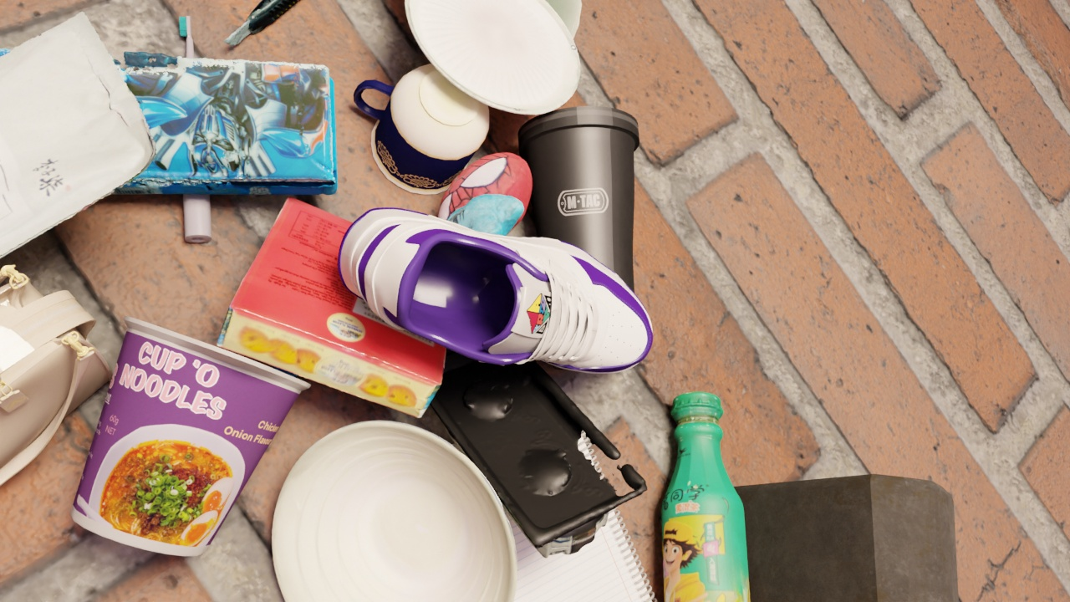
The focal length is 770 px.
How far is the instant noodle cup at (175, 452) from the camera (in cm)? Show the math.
Edges: (219, 348), (148, 551)
Actual size across the line of sight ≈ 13.6 cm
Apparent size = √((219 - 148)² + (551 - 348)²) = 215 px
Depth = focal length · actual size / apparent size = 770 · 13.6 / 215 = 48.7 cm
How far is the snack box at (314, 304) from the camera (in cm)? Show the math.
Edges: (237, 288), (444, 366)
Actual size across the line of sight ≈ 15.9 cm
Apparent size = √((444 - 237)² + (366 - 288)²) = 221 px
Depth = focal length · actual size / apparent size = 770 · 15.9 / 221 = 55.4 cm
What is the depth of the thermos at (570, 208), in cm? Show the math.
Edges: (626, 113), (628, 286)
Actual size across the line of sight ≈ 14.8 cm
Apparent size = √((628 - 626)² + (286 - 113)²) = 173 px
Depth = focal length · actual size / apparent size = 770 · 14.8 / 173 = 65.9 cm
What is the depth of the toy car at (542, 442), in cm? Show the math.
Edges: (447, 353), (598, 526)
Actual size across the line of sight ≈ 16.8 cm
Apparent size = √((598 - 447)² + (526 - 353)²) = 230 px
Depth = focal length · actual size / apparent size = 770 · 16.8 / 230 = 56.2 cm
